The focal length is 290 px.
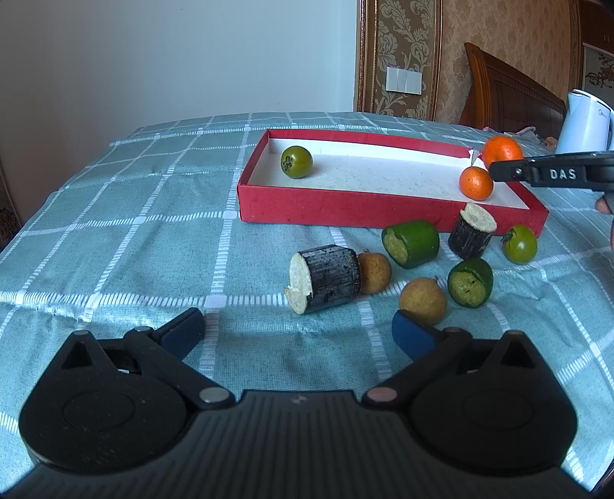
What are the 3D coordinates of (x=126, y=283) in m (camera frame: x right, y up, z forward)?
(-0.121, -0.028, 0.173)

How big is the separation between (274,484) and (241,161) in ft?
1.20

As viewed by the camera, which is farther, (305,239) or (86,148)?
(86,148)

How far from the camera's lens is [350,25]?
0.72 meters

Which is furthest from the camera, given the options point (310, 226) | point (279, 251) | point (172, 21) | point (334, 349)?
point (172, 21)

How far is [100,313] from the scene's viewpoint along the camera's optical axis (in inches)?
5.92

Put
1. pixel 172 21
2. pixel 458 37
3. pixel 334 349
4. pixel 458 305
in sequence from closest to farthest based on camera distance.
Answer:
pixel 334 349
pixel 458 305
pixel 172 21
pixel 458 37

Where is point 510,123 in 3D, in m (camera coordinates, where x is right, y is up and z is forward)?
(1.127, 0.638, 1.113)

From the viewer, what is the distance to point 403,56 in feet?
2.66

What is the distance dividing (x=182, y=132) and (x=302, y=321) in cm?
48.3

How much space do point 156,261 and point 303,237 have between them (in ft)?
0.38

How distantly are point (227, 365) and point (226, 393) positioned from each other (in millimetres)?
76

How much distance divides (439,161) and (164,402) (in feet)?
1.40

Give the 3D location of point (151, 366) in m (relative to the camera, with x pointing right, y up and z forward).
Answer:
(-0.043, -0.036, 0.070)

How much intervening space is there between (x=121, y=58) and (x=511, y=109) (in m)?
1.74

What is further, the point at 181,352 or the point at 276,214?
the point at 276,214

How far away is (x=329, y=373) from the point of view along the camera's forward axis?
0.13m

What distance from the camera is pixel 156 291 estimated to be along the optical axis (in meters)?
0.17

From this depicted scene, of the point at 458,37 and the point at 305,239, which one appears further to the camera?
the point at 458,37

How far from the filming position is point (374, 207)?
21.8 centimetres

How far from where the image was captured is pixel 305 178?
30.7 centimetres

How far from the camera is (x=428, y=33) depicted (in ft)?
2.57

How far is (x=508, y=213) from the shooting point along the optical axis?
0.695ft
